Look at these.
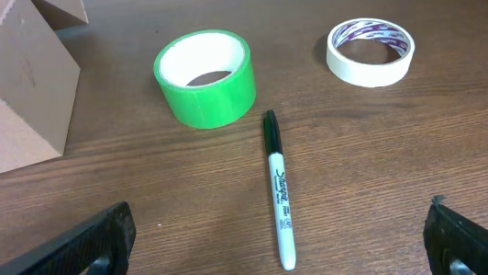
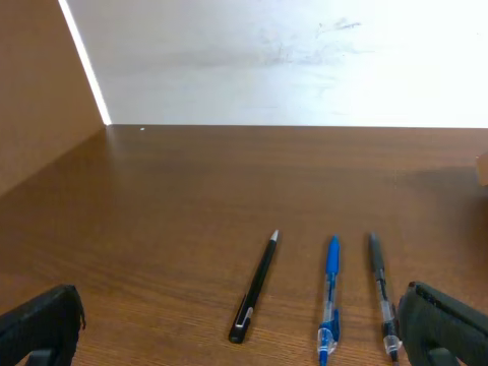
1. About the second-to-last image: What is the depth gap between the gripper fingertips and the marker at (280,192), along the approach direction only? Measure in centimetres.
About 10.8cm along the axis.
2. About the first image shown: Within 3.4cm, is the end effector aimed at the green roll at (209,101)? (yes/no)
no
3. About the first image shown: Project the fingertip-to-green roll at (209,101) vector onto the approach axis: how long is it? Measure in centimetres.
It's 16.6cm.
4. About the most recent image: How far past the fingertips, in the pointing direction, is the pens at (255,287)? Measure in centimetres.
Looks like 16.6cm.
